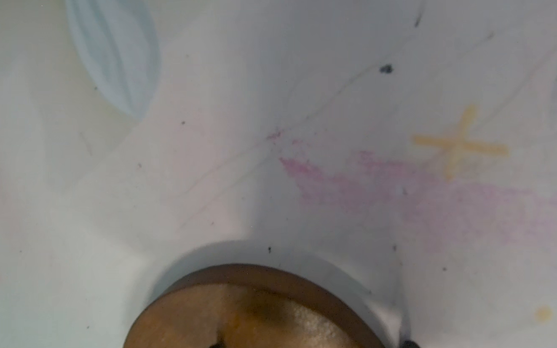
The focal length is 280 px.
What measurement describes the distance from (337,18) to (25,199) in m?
0.134

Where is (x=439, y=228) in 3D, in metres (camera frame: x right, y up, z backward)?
(0.047, -0.015, -0.077)

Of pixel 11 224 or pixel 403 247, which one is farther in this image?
pixel 11 224

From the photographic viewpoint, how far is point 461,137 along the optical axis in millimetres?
71

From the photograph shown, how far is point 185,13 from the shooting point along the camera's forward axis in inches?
3.46

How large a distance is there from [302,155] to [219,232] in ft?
0.130

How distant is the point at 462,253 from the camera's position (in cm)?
7.6

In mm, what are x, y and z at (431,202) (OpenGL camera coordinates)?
(44, -8, -77)

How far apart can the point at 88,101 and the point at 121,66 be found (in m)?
0.018

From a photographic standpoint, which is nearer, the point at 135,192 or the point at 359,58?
the point at 359,58

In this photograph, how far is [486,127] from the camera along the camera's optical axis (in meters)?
0.068

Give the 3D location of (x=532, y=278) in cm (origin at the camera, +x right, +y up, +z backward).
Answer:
(7.3, -2.8, -7.2)

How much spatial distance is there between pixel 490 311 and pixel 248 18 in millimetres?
107

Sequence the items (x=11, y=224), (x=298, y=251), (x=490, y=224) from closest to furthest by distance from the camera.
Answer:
1. (x=490, y=224)
2. (x=298, y=251)
3. (x=11, y=224)

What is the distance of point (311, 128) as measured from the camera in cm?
8.3

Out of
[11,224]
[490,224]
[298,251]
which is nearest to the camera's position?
[490,224]

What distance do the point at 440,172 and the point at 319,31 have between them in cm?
4.9

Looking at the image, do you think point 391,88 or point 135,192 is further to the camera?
point 135,192

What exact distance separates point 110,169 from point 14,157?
4.3 cm

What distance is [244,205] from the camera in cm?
9.5

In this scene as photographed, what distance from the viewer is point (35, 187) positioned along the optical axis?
12.2 cm

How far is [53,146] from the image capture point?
4.50 inches

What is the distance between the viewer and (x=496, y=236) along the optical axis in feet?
0.238
